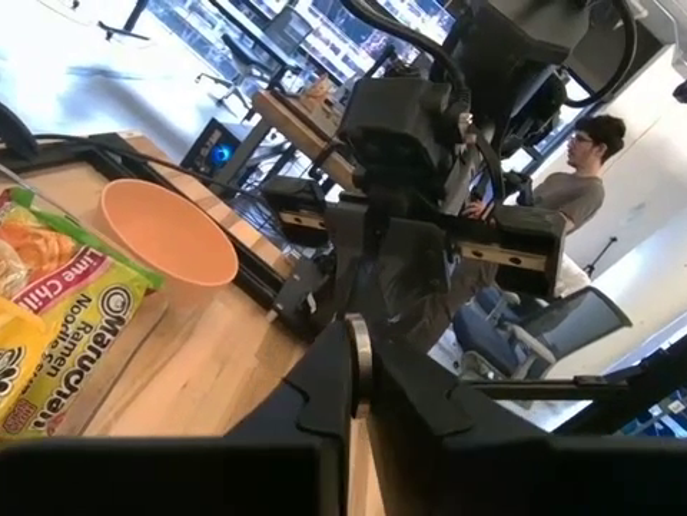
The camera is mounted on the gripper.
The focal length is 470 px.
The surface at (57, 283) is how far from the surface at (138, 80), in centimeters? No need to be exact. roughly 366 centimeters
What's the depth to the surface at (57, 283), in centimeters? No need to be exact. Somewhere near 28 centimeters.
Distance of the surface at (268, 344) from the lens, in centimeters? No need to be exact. Depth: 56 centimeters.
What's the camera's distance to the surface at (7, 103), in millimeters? Its depth is about 2046 millimeters.
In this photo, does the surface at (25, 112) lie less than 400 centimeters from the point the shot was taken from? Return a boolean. true
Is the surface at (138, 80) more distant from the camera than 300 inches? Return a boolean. false
